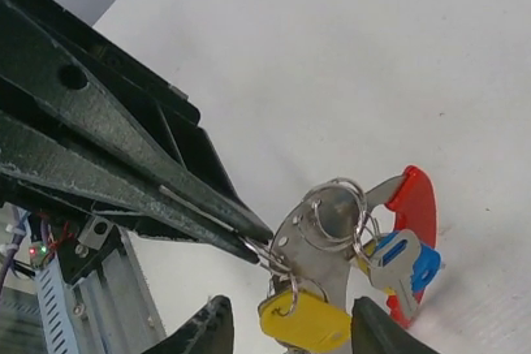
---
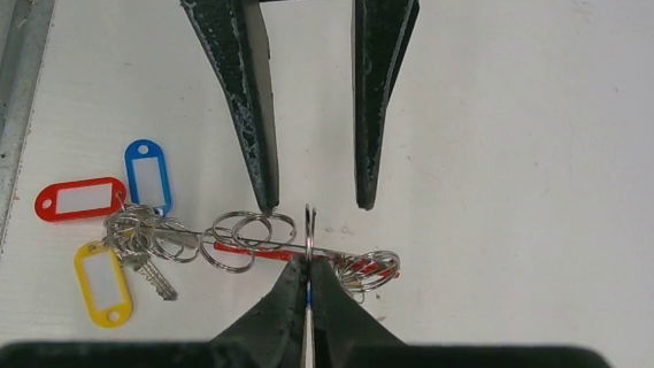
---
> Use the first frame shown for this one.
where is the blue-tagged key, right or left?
Right
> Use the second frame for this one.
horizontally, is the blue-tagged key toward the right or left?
Left
